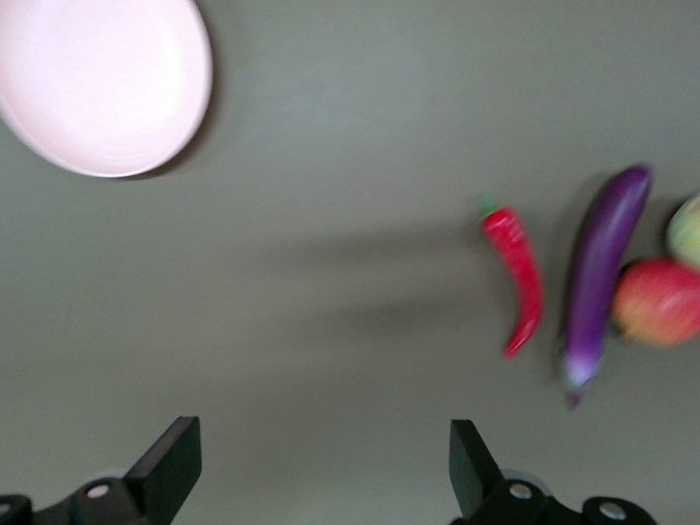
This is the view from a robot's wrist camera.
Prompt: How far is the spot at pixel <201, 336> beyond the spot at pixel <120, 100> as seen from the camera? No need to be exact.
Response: Close to 6 centimeters.

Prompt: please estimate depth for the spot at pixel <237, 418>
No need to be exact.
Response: Approximately 47 centimeters.

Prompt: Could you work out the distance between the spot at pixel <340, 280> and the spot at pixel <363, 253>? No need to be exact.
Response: I get 4 centimeters.

